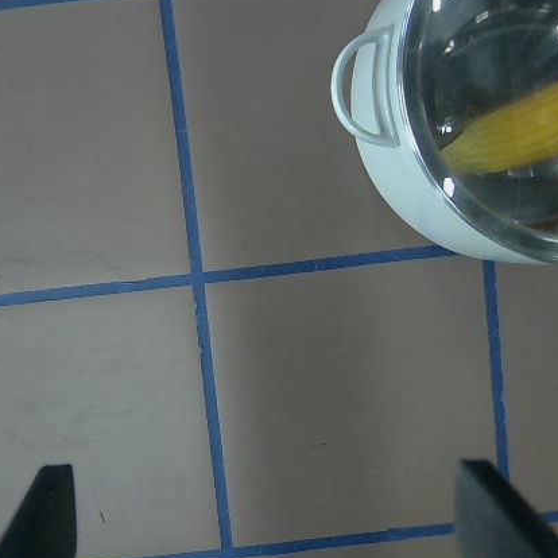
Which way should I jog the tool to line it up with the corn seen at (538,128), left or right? right
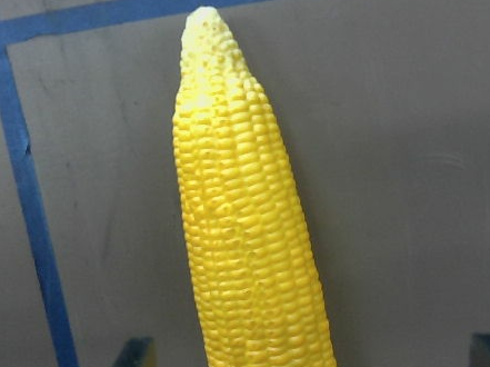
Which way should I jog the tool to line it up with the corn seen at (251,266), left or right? left
